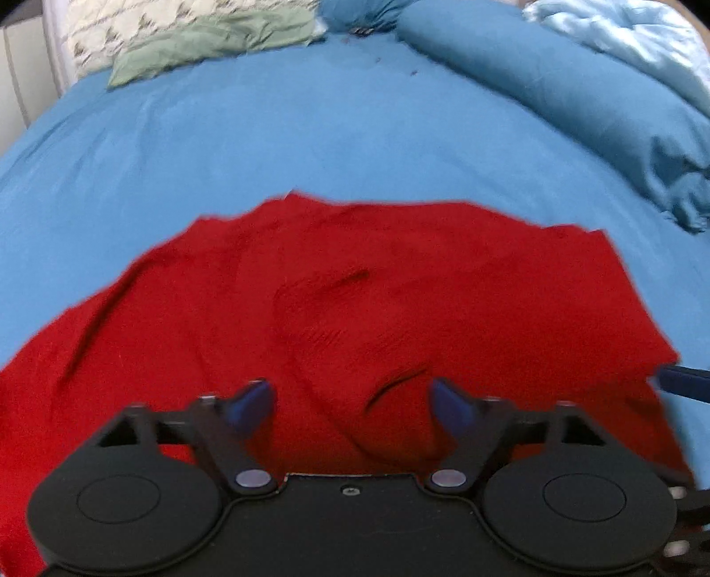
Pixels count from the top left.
[request] From where the camera sits, does pixel (x=373, y=179) lie nearer than pixel (x=569, y=300)?
[reply] No
[request] Could you estimate how far pixel (x=575, y=357) is from the camera? Don't use digits.
[reply] Eighteen centimetres
[request] Is pixel (x=505, y=115) farther from the camera than pixel (x=577, y=330), or is it the other way around?
[reply] Pixel (x=505, y=115)
[request] camera to pixel (x=277, y=286) distance pls
Don't use digits.
[reply] Twenty centimetres
[request] What distance is pixel (x=508, y=279) from the camera at? Don't use digits.
[reply] Twenty-one centimetres
